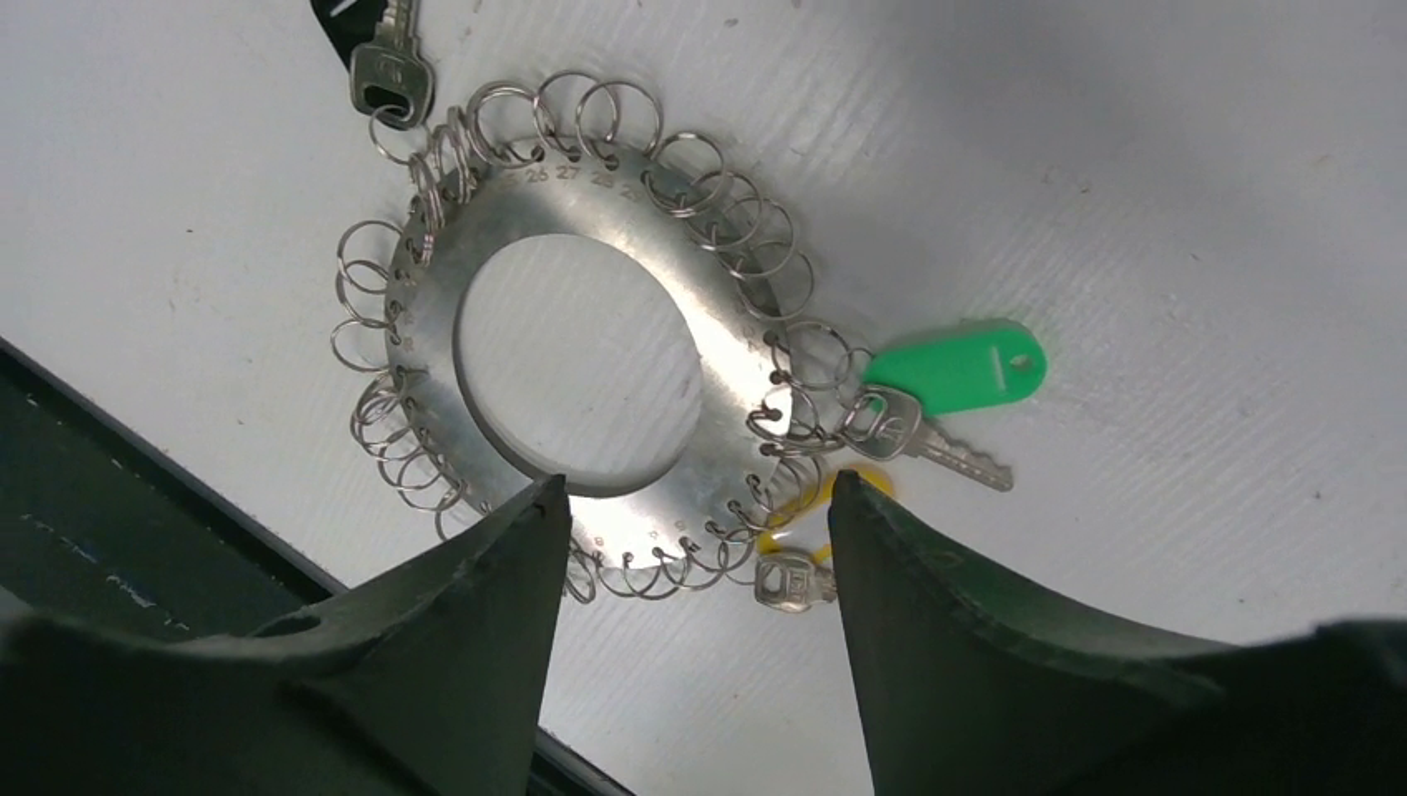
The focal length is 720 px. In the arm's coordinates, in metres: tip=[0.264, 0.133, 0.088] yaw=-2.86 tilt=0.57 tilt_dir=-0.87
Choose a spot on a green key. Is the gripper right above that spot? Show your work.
Green key: pixel (974, 368)
Going straight down, the gripper lands at: (759, 384)
Error right in the image ≈ 0.059 m
Error up in the image ≈ 0.009 m
Image right, in the arm's axes = (cos(yaw), sin(yaw)) = (cos(-2.86), sin(-2.86)) = (-0.961, -0.278)
Image up, in the arm's axes = (-sin(yaw), cos(yaw)) = (0.278, -0.961)
Move = error right * image right + error up * image up = 0.059 * (-0.961, -0.278) + 0.009 * (0.278, -0.961) = (-0.054, -0.025) m
New position = tip + move = (0.264, 0.133) + (-0.054, -0.025) = (0.210, 0.108) m
Distance to move = sqrt((-0.054)^2 + (-0.025)^2) = 0.060 m
Lined up (within 0.02 m)? 0.060 >= 0.02, so no
